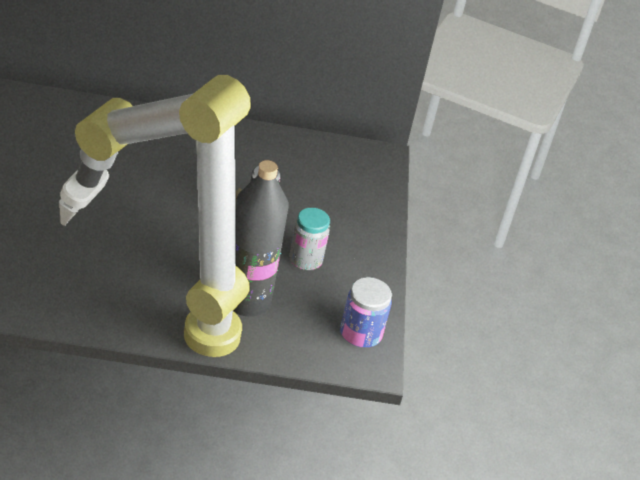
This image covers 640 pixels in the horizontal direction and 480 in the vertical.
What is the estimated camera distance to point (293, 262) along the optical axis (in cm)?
229.0

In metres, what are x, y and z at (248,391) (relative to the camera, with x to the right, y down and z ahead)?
(-0.181, 0.384, 3.120)

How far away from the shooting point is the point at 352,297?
2117mm

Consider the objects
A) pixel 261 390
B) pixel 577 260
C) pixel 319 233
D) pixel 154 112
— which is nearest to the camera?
pixel 154 112

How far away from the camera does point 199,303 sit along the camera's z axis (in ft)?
6.69

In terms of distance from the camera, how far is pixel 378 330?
7.047 feet

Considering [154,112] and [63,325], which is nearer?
[154,112]

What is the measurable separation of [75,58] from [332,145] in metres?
0.60

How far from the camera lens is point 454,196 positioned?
12.521ft

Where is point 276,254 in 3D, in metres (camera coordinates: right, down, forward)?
(-0.075, 0.025, 2.108)

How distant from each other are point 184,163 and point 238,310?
1.380ft

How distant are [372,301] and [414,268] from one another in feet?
4.77

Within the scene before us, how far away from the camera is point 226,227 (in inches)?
76.64

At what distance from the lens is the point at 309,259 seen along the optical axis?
2.27m

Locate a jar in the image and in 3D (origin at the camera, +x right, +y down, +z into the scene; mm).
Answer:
[366, 312], at (80, 124, 2111)

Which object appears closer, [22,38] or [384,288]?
[384,288]

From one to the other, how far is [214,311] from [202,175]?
0.856ft

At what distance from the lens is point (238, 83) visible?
1832mm
